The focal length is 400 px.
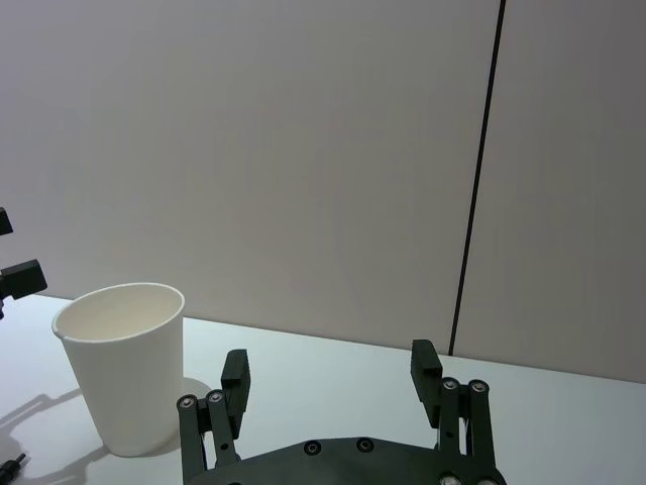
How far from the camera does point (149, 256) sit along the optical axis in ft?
1.595

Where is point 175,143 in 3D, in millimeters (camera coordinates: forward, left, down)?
(424, 156, -106)

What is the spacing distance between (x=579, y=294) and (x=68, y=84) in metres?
0.571

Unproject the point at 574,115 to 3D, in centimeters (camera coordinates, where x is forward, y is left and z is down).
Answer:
(32.8, -21.2, -10.6)

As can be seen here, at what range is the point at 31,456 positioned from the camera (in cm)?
31.3

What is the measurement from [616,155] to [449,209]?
0.141 m

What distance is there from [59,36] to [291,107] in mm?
260

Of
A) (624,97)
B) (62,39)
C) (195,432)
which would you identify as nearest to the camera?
(195,432)

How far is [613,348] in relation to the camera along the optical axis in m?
0.390

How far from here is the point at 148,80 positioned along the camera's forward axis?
405mm

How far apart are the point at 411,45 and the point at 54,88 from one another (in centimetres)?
38.2

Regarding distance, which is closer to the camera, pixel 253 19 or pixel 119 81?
pixel 253 19

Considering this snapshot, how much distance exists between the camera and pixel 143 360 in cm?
27.7

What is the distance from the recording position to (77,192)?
0.476 m

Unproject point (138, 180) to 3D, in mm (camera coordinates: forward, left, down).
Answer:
(451, 208, -71)

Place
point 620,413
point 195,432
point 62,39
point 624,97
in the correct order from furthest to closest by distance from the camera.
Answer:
point 62,39 > point 620,413 > point 624,97 > point 195,432

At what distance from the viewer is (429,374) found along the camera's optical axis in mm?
148

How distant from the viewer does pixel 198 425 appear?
129mm

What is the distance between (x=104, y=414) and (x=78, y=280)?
29.9 cm

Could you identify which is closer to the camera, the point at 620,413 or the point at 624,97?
the point at 624,97

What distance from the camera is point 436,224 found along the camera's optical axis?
1.275 ft

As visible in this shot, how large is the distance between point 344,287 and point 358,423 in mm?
142

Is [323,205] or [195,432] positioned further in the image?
[323,205]
